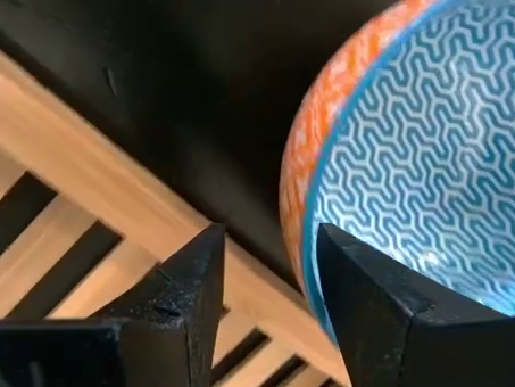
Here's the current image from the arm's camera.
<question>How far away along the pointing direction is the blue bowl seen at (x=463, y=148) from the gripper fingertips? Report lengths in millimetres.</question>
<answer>Close to 33mm.</answer>
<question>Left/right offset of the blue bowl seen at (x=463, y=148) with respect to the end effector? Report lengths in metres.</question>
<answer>Estimate: 0.069m right.</answer>
